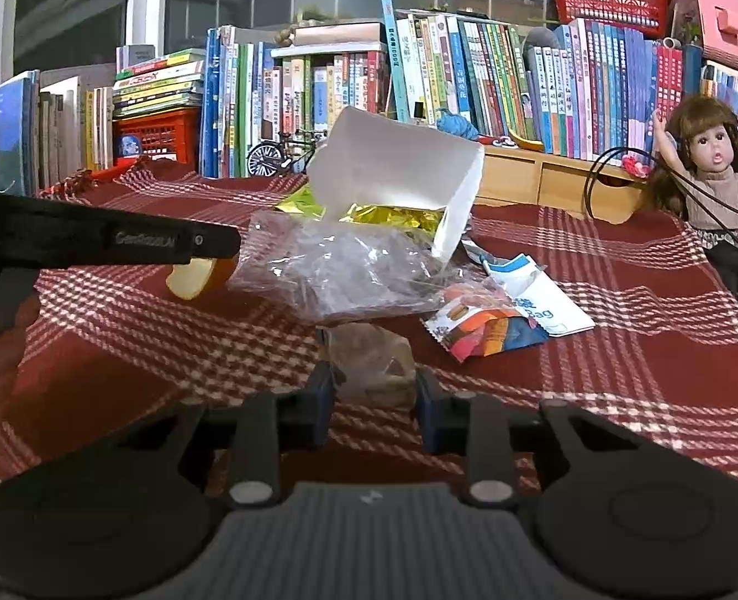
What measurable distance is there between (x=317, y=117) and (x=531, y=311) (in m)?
0.550

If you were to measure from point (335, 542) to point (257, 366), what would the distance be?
199 mm

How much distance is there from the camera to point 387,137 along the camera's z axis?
258mm

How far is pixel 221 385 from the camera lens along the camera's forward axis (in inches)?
8.61

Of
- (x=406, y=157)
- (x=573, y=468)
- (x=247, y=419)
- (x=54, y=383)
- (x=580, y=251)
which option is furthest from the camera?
(x=580, y=251)

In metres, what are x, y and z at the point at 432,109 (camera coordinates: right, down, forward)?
(0.103, -0.309, 0.616)

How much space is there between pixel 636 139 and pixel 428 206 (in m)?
0.437

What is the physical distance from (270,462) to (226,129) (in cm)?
74.2

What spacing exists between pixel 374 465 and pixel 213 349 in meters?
0.131

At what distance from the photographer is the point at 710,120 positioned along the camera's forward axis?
0.345 meters

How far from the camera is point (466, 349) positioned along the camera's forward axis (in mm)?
227

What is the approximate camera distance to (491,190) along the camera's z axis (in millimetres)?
587

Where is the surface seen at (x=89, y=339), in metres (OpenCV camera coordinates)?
(-0.197, 0.031, 0.243)

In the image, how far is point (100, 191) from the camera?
1.811 feet

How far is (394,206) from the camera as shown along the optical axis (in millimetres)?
339

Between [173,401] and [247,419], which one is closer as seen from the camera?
[247,419]

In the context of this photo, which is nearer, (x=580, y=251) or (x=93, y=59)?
(x=580, y=251)

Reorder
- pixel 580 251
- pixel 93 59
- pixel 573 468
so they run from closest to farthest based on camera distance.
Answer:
pixel 573 468, pixel 580 251, pixel 93 59

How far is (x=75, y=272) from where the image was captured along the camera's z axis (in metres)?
0.325

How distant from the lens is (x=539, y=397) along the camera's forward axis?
214mm

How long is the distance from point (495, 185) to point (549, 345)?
1.277ft

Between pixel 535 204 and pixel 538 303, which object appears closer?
pixel 538 303

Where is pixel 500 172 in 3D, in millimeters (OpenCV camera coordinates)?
(197, -189, 575)
